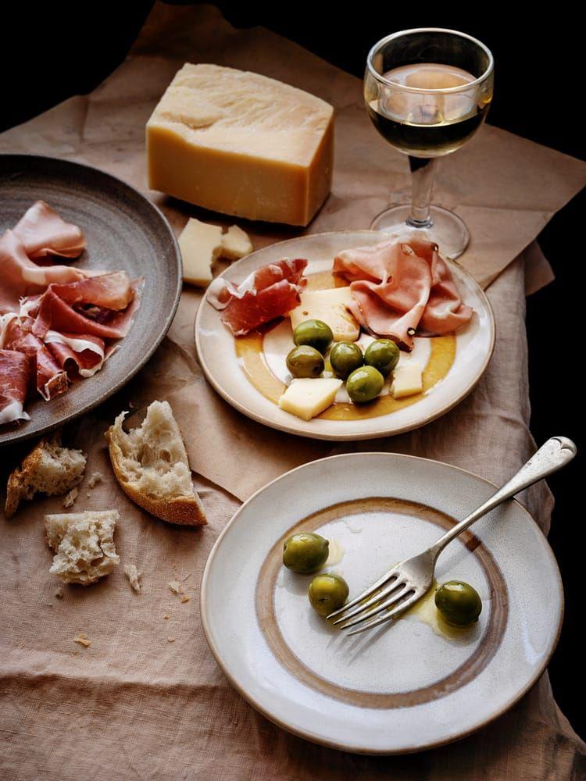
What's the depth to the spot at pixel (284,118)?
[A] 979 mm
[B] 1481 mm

[A]

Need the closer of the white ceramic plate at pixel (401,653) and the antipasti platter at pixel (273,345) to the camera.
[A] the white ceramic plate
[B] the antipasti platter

[A]

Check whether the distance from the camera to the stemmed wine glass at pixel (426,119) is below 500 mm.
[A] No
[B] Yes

[A]

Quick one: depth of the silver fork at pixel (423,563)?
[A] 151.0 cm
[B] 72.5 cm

[B]

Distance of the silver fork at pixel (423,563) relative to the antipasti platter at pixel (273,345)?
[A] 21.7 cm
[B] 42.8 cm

[A]

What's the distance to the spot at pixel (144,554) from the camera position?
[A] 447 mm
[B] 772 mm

[B]

